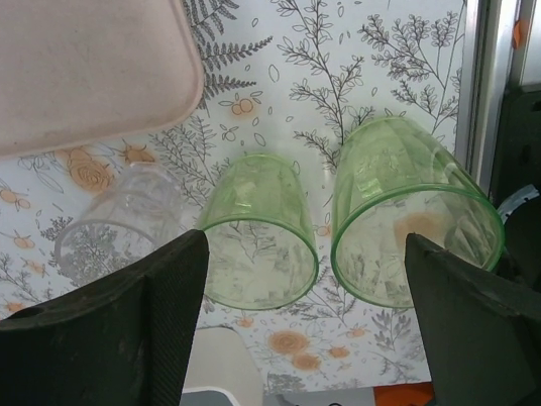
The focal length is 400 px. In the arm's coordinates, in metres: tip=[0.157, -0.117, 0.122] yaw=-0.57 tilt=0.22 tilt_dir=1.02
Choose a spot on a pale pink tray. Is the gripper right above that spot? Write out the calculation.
Pale pink tray: pixel (91, 59)
Where the gripper would land: (308, 105)
Gap right in the image ≈ -0.122 m
Gap up in the image ≈ 0.032 m
Image right, in the arm's axes = (cos(yaw), sin(yaw)) = (cos(-0.57), sin(-0.57)) = (0.842, -0.540)
Image up, in the arm's axes = (-sin(yaw), cos(yaw)) = (0.540, 0.842)
Move = gap right * image right + gap up * image up = -0.122 * (0.842, -0.540) + 0.032 * (0.540, 0.842) = (-0.085, 0.093) m
Goal = tip + move = (0.157, -0.117) + (-0.085, 0.093) = (0.072, -0.024) m
Length of the move = sqrt((-0.085)^2 + 0.093^2) = 0.126 m
Lined up (within 0.02 m)? 0.126 >= 0.02, so no
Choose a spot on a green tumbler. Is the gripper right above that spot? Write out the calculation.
Green tumbler: pixel (401, 185)
Where the gripper would land: (308, 105)
Gap right in the image ≈ 0.041 m
Gap up in the image ≈ 0.003 m
Image right, in the arm's axes = (cos(yaw), sin(yaw)) = (cos(-0.57), sin(-0.57)) = (0.842, -0.540)
Image up, in the arm's axes = (-sin(yaw), cos(yaw)) = (0.540, 0.842)
Move = gap right * image right + gap up * image up = 0.041 * (0.842, -0.540) + 0.003 * (0.540, 0.842) = (0.036, -0.020) m
Goal = tip + move = (0.157, -0.117) + (0.036, -0.020) = (0.193, -0.137) m
Length of the move = sqrt(0.036^2 + (-0.020)^2) = 0.041 m
Lined up (within 0.02 m)? 0.041 >= 0.02, so no
